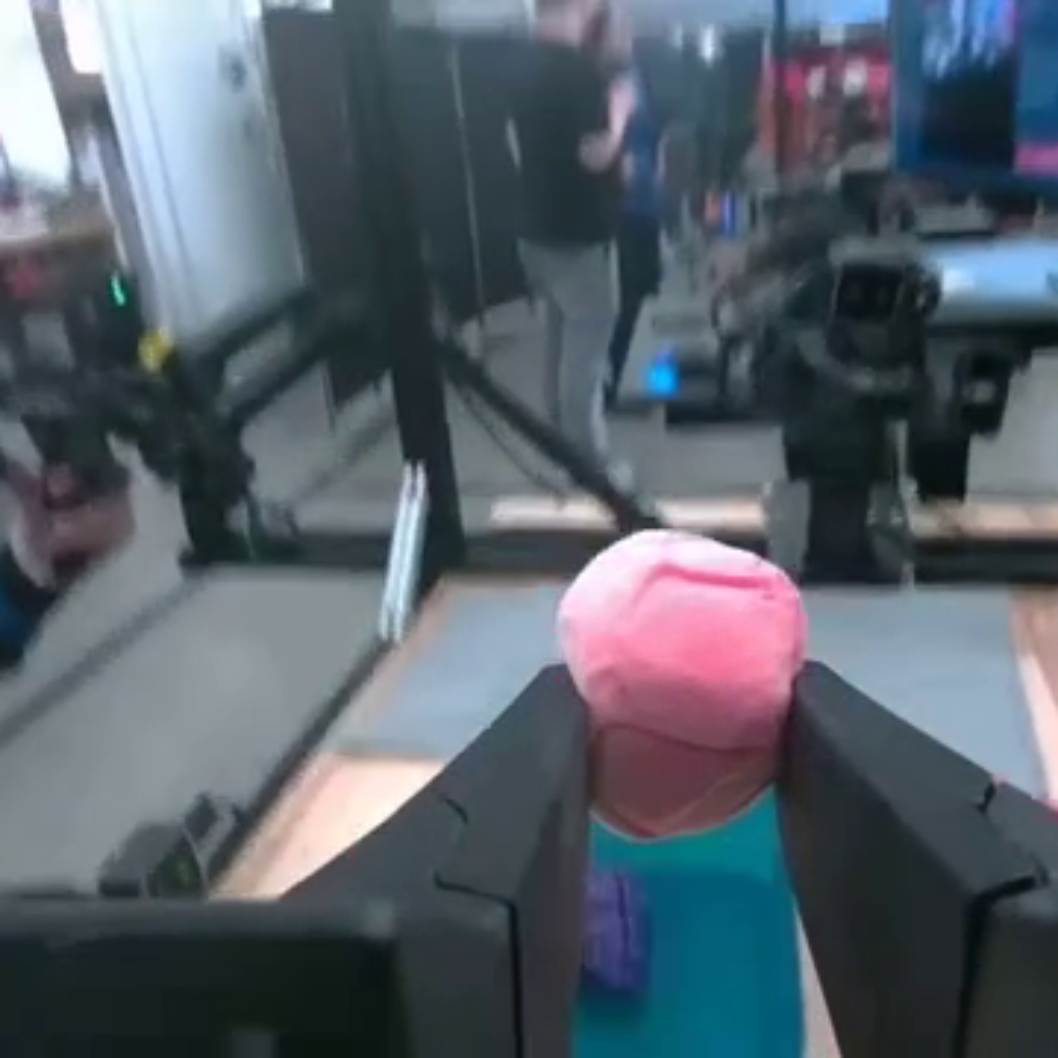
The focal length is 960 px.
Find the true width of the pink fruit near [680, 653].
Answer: 2.3 centimetres
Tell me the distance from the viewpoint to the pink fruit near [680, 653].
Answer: 9.6 centimetres
